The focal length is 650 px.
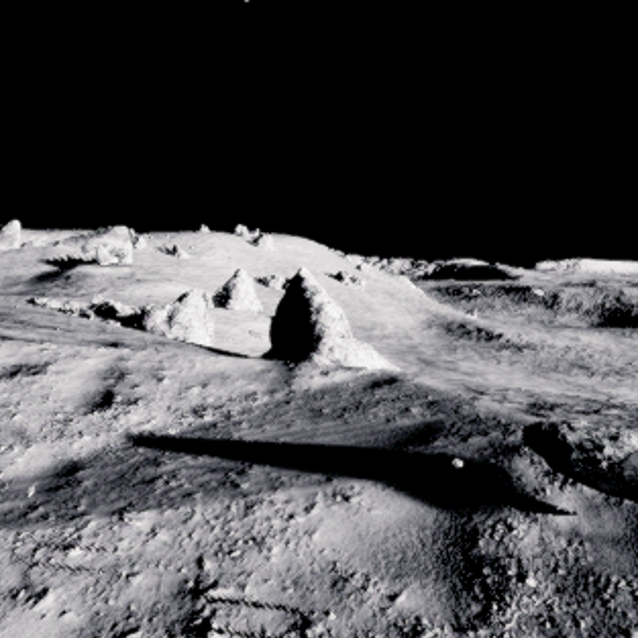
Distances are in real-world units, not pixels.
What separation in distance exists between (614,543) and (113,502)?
3075 millimetres

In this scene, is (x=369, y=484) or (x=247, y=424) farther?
(x=247, y=424)

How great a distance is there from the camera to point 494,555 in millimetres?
4037

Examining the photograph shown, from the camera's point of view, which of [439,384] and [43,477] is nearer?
[43,477]

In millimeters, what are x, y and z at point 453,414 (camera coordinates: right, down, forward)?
(1163, 855, 6327)

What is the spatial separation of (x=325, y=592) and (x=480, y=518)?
3.82ft

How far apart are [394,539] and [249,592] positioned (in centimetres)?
95

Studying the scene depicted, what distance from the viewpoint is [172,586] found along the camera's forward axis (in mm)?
3653

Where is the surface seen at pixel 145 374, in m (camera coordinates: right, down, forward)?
(-2.01, 0.63, 7.31)

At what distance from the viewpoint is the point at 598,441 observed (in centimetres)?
435

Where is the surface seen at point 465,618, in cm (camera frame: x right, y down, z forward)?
(70, 150, 360)

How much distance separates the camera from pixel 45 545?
3881 millimetres

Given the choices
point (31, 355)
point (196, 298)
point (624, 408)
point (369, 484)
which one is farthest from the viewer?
point (196, 298)

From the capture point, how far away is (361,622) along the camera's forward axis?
352cm

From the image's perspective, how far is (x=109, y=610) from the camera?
3.47 metres

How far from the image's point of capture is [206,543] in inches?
157

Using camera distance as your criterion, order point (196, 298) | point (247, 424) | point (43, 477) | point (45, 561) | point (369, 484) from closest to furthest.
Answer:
point (45, 561), point (369, 484), point (43, 477), point (247, 424), point (196, 298)

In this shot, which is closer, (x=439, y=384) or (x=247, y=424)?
(x=247, y=424)

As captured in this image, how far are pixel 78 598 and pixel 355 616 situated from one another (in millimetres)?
1481

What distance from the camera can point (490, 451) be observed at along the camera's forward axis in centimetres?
518

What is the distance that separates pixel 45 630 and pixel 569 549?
2926 millimetres

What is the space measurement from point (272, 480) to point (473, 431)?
188 cm

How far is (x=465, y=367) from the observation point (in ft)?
220
